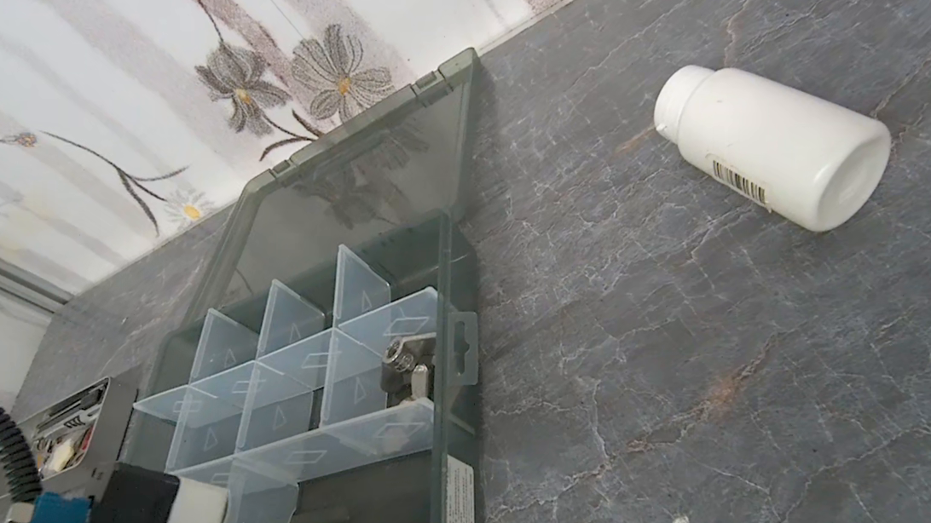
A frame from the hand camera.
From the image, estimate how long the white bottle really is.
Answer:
About 0.110 metres, I think.
